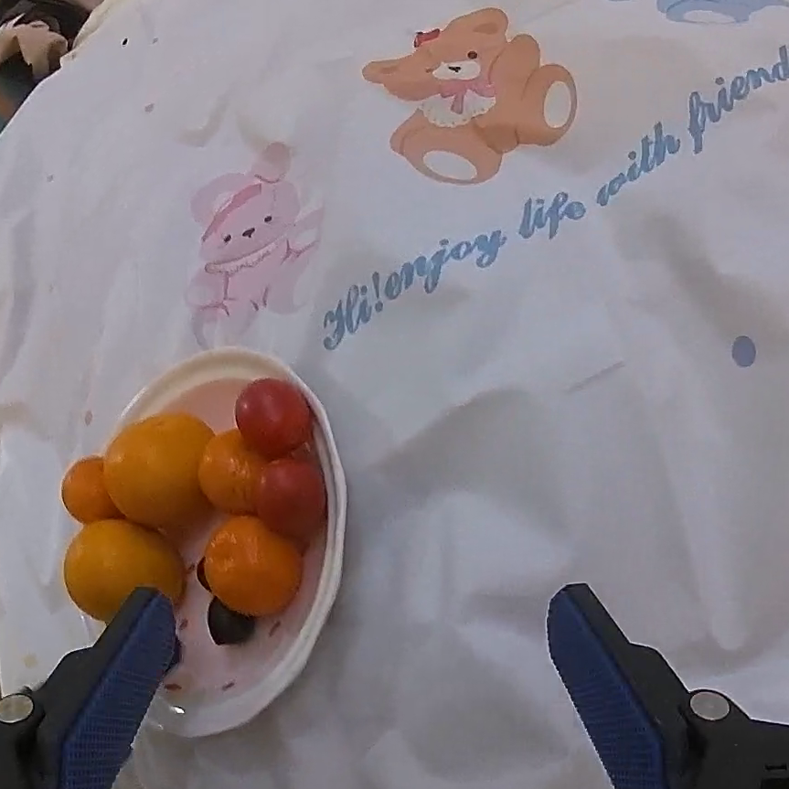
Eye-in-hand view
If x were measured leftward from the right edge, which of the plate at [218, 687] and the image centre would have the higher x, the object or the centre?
the object
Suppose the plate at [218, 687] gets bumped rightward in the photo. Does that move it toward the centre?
yes
